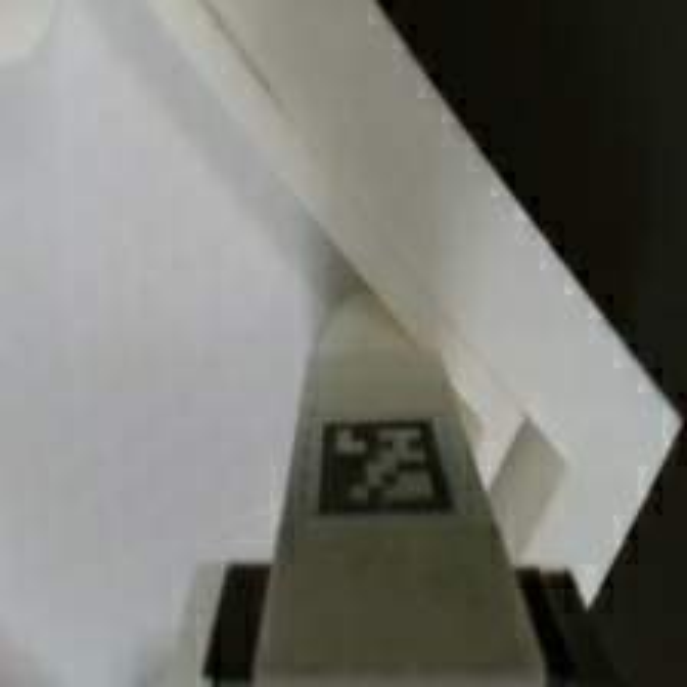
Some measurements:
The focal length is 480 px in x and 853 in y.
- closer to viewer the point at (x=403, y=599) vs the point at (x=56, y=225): point at (x=403, y=599)
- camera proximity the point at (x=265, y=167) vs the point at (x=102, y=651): point at (x=265, y=167)
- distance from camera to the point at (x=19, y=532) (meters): 0.147
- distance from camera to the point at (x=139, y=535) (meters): 0.148
